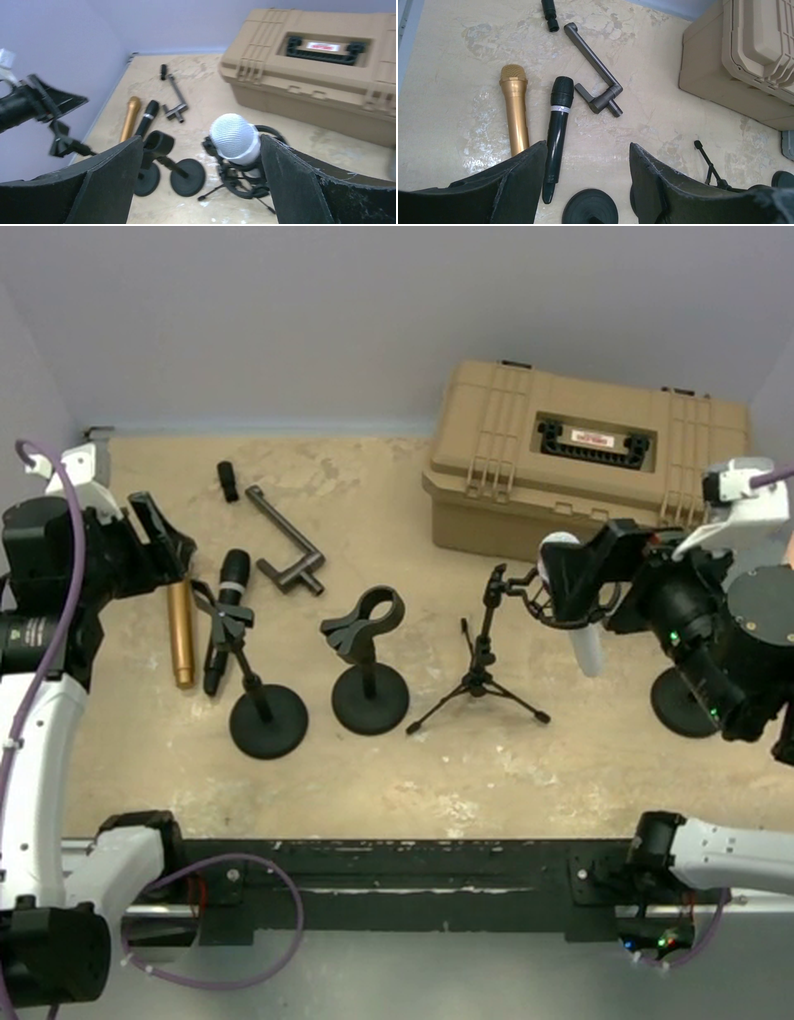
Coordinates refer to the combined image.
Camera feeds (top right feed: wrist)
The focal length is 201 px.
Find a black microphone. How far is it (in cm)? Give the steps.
Pixel: (557, 128)
Edge pixels: (553, 192), (564, 76)
Span in pixels = √((564 - 553)² + (192 - 76)²) = 117 px
Actual span ≈ 21.5 cm
Depth = focal length · actual span / span in pixels = 201 · 21.5 / 117 = 36.9 cm
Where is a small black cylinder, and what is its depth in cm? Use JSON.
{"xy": [550, 14], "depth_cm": 43.3}
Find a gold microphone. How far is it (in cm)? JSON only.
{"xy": [515, 112], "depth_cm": 34.8}
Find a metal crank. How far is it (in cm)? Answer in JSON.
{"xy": [601, 101], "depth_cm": 42.1}
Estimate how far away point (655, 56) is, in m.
0.535
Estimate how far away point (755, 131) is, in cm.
60.4
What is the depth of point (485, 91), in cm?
37.2
